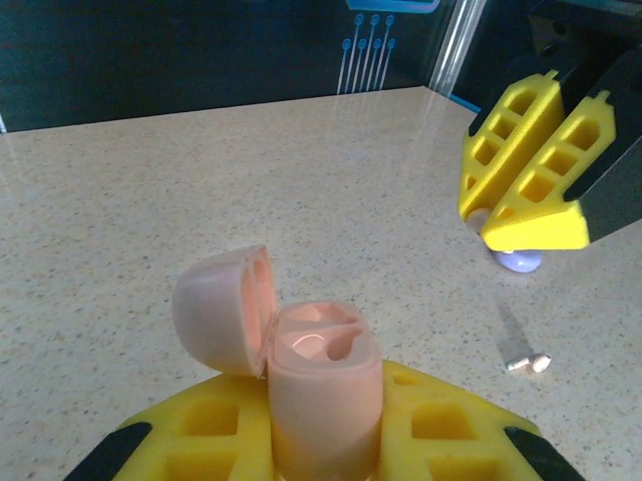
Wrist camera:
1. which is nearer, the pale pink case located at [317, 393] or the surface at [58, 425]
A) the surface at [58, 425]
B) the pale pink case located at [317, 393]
B
